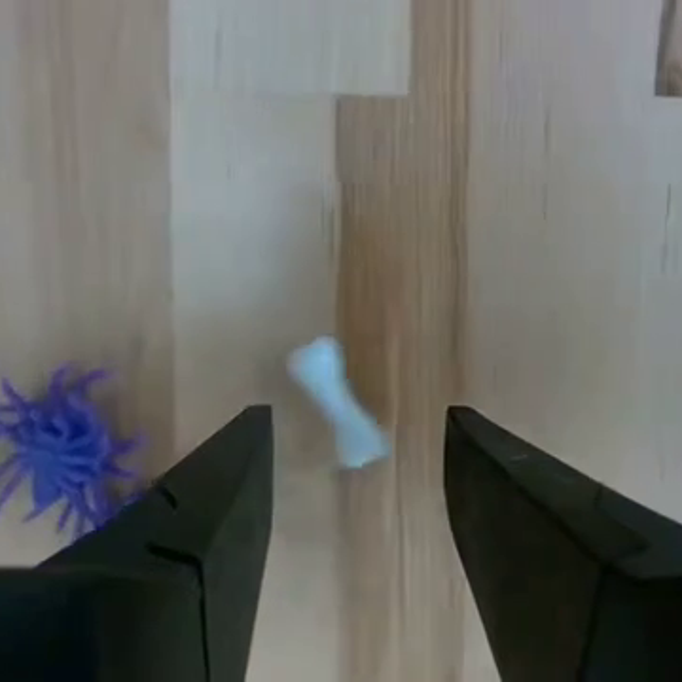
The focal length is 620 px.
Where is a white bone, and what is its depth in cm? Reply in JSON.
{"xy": [313, 362], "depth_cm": 11.8}
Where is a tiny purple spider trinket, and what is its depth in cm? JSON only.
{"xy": [71, 451], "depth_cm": 11.8}
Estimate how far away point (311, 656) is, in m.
0.126
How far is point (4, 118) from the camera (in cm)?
11.4
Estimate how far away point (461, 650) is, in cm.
12.5
